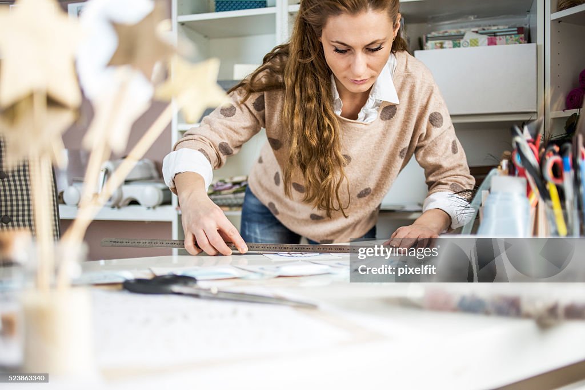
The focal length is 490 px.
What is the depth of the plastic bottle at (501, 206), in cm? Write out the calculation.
Endpoints: (504, 175), (504, 237)
True size ≈ 6.5 cm
Size in the image = 237 - 175 = 62 px
Distance from the camera = focal length * true size / size in the image = 490 * 6.5 / 62 = 51.4 cm
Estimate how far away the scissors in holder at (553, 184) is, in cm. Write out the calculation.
Endpoints: (551, 146), (559, 236)
True size ≈ 9.3 cm
Size in the image = sqrt((559 - 551)^2 + (236 - 146)^2) = 90 px
Distance from the camera = focal length * true size / size in the image = 490 * 9.3 / 90 = 50.6 cm
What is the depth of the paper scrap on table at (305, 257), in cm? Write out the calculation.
Endpoints: (264, 256), (348, 256)
True size ≈ 14.6 cm
Size in the image = 348 - 264 = 84 px
Distance from the camera = focal length * true size / size in the image = 490 * 14.6 / 84 = 85.2 cm
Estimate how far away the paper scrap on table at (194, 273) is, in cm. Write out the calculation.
Endpoints: (155, 274), (248, 271)
True size ≈ 13.2 cm
Size in the image = sqrt((248 - 155)^2 + (274 - 271)^2) = 93 px
Distance from the camera = focal length * true size / size in the image = 490 * 13.2 / 93 = 69.5 cm
